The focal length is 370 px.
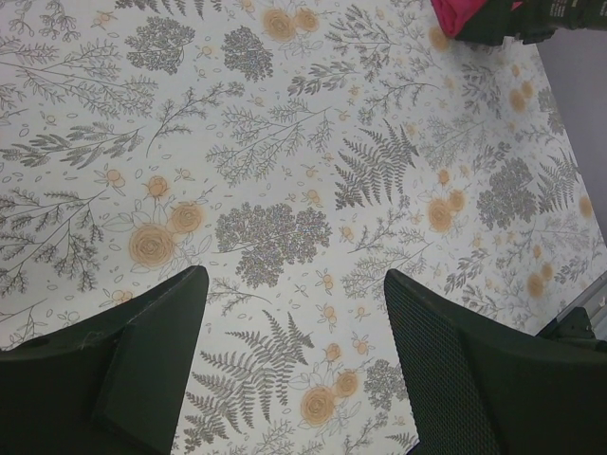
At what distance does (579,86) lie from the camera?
647mm

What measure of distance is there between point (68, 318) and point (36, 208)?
0.311ft

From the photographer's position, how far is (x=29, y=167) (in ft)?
1.00

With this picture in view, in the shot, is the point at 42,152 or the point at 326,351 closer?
the point at 42,152

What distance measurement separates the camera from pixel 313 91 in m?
0.44

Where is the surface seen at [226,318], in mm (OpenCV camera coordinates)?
(-68, 85, 362)

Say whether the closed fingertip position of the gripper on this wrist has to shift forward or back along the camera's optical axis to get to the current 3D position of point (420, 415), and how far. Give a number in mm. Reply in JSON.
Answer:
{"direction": "back", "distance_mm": 43}

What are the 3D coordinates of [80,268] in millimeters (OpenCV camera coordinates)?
(-183, 32, 313)

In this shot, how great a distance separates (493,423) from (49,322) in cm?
33.4

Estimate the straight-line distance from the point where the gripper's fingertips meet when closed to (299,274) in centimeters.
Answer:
25.3

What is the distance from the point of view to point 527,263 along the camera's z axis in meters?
0.57

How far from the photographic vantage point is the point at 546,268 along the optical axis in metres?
0.59

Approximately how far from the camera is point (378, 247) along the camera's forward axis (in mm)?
451

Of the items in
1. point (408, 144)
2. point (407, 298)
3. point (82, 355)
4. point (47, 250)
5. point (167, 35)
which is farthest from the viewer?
point (408, 144)

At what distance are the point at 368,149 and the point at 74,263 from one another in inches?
13.41

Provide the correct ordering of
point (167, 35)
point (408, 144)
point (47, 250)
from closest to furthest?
point (47, 250) < point (167, 35) < point (408, 144)

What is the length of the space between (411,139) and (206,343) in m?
0.36

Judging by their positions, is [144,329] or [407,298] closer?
[144,329]

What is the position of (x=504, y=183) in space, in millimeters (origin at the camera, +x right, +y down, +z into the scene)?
(321, -73, 570)

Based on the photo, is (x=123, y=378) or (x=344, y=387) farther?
(x=344, y=387)

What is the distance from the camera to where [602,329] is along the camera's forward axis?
0.64 metres

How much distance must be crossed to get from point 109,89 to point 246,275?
0.22 m

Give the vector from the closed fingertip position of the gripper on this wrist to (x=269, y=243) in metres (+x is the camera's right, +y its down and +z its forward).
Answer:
(-0.026, -0.005, 0.241)

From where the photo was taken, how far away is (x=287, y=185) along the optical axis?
40.7cm

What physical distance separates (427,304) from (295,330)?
303mm

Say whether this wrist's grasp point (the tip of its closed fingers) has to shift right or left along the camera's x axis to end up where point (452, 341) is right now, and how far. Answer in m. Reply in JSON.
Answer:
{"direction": "right", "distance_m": 0.037}

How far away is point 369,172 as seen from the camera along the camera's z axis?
0.46m
